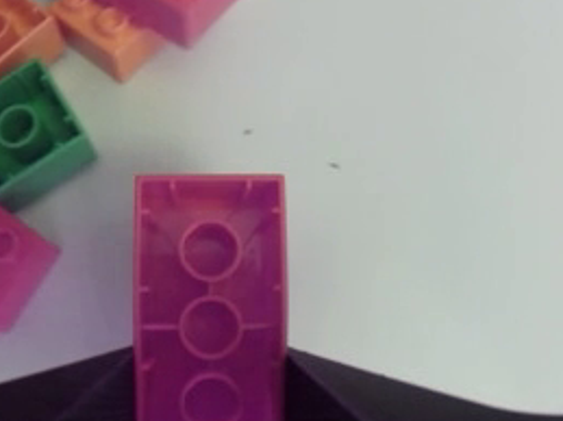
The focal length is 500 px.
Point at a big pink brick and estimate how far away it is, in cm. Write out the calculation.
Pixel: (209, 287)
Opposite edges: (135, 324), (285, 324)
Size in pixels = 285 − 135 = 150 px
True size ≈ 3.1 cm
Depth = focal length × true size ÷ size in pixels = 500 × 3.1 ÷ 150 = 10.3 cm
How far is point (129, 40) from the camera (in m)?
0.136
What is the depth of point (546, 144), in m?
0.159
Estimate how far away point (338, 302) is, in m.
0.143
